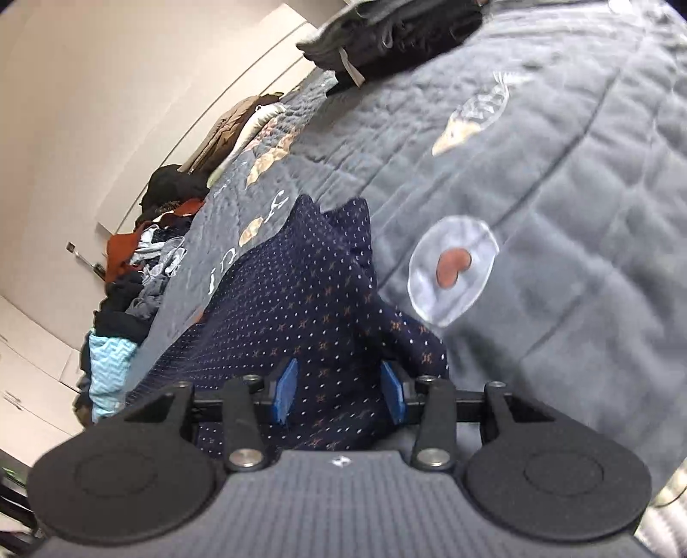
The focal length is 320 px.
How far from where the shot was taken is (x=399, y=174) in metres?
0.28

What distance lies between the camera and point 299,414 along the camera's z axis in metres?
0.16

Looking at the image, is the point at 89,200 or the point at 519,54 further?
the point at 89,200

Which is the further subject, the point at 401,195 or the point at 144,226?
the point at 144,226

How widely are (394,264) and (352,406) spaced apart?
10.5 cm

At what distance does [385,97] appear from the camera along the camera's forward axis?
0.42 meters

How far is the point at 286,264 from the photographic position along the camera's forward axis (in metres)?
0.26

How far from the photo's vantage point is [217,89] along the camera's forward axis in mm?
1417

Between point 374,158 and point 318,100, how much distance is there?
0.62 meters

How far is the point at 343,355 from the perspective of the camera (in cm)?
16.8

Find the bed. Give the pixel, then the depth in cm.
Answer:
[558,214], 13.8 cm

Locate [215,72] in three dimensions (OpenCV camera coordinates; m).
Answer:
(-0.685, -1.190, 1.370)

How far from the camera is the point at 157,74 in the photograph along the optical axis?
126.9 cm

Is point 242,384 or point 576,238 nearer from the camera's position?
point 242,384

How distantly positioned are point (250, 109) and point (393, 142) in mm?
1358

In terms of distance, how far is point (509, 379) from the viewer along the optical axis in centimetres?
11.9

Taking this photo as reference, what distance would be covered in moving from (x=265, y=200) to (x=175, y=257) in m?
0.47

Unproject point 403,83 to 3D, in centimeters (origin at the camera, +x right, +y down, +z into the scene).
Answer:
(9.8, -31.5, 41.2)
